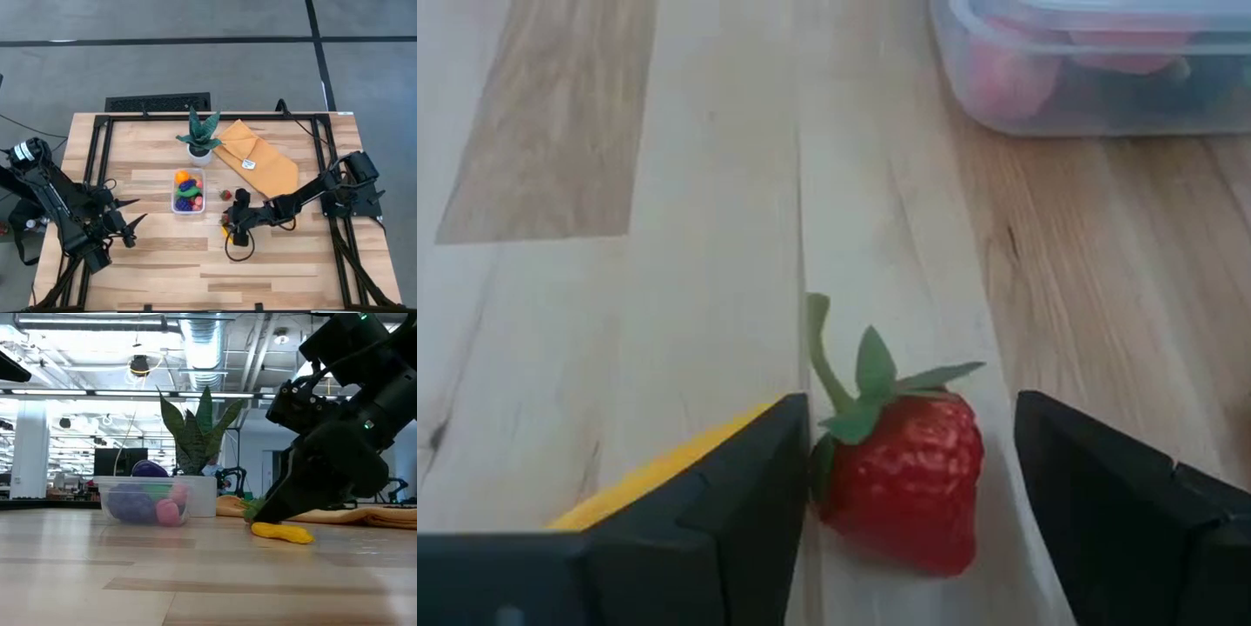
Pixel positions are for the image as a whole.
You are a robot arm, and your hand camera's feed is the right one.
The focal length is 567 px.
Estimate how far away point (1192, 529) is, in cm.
5.8
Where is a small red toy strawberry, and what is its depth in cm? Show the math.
Position in the image: (898, 470)
Endpoints: (822, 436), (981, 433)
Size in pixels = sqrt((981 - 822)**2 + (436 - 433)**2) = 159 px
Actual size ~ 2.7 cm
Depth = focal length * actual size / size in pixels = 567 * 2.7 / 159 = 9.6 cm
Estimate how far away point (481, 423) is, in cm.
11.7
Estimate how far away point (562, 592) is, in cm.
3.6
